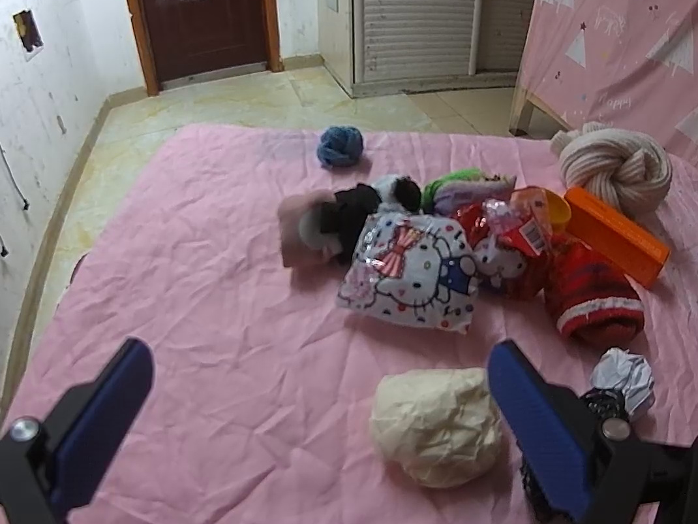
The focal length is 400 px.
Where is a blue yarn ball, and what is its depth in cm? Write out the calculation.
Pixel: (340, 149)
Edge pixels: (318, 147), (363, 147)
Apparent span = 363 − 318 = 45 px
Physical span ≈ 3.5 cm
Distance from the camera = focal length × physical span / apparent span = 400 × 3.5 / 45 = 31.1 cm
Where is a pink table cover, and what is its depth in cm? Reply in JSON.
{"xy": [246, 518], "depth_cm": 13.4}
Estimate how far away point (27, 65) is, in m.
1.210
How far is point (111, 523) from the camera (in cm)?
12.6
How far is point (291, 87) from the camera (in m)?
2.260
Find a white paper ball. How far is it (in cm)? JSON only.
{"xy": [434, 421], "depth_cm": 13.3}
